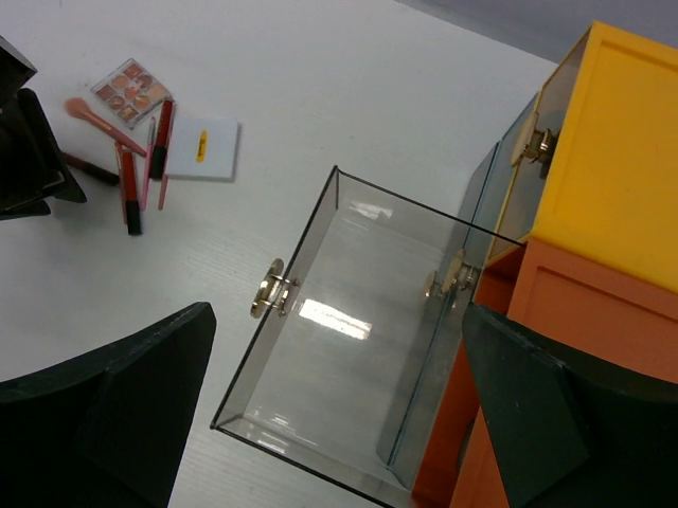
The palette at (131, 87) is how far from the camera? No need to be exact. Spell it out.
Answer:
twenty inches
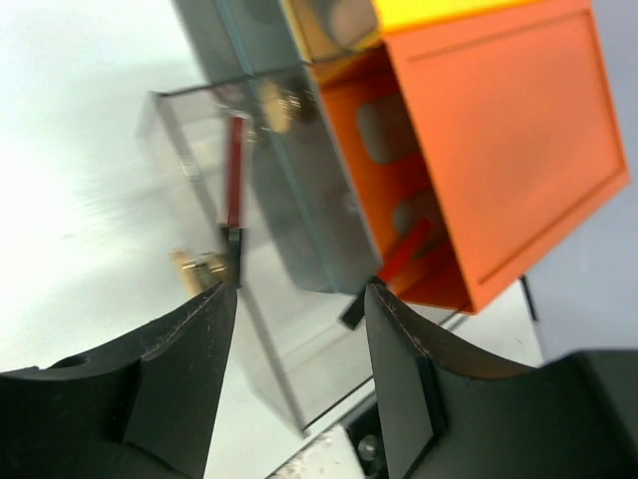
The gold knob at (199, 267) is how far from the camera? No need to be exact. Spell it out.
Answer:
seven inches
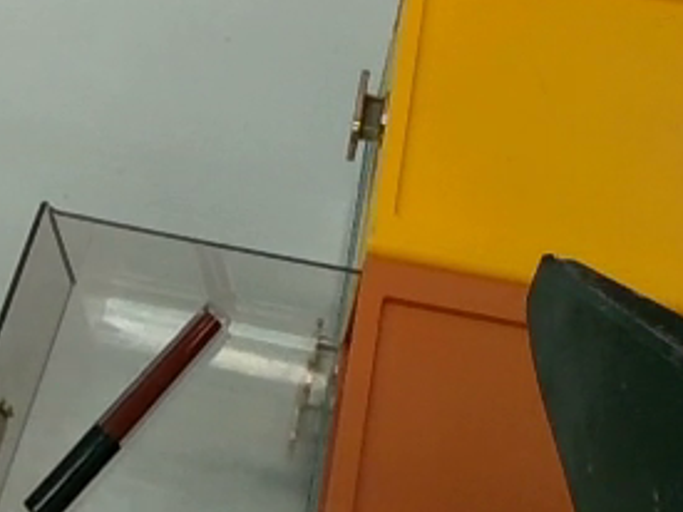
Pixel (23, 297) is how far from the camera? No need to be exact. Spell it out.
Answer:
fourteen inches
